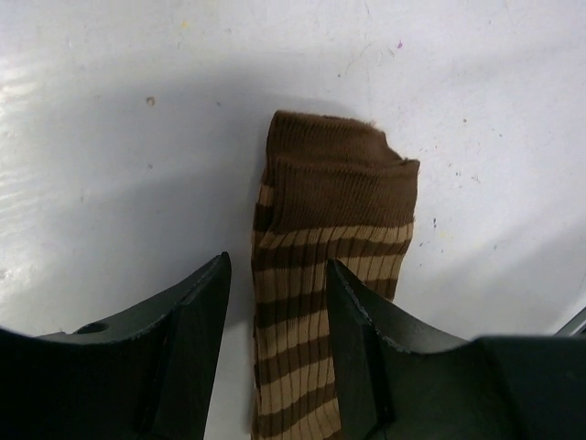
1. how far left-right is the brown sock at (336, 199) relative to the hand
It's 1.0 inches to the right.
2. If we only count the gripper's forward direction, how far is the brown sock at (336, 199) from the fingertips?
Roughly 1.1 inches.
